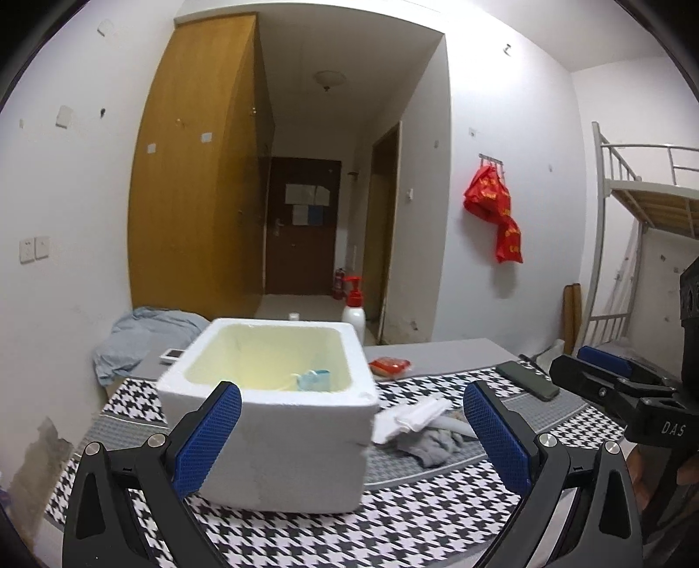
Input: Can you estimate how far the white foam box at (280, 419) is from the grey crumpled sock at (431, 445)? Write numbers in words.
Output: Twenty-four centimetres
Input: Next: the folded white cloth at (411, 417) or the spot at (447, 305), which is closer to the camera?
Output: The folded white cloth at (411, 417)
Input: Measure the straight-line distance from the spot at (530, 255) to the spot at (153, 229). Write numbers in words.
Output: Two hundred forty-four centimetres
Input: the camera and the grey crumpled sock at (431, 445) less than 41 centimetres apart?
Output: Yes
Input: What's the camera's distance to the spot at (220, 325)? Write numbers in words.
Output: Thirty-one centimetres
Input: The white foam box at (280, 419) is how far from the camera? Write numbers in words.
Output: Eighteen centimetres
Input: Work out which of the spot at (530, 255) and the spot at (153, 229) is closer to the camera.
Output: The spot at (153, 229)
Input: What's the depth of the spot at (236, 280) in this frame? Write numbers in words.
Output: One hundred ninety-six centimetres
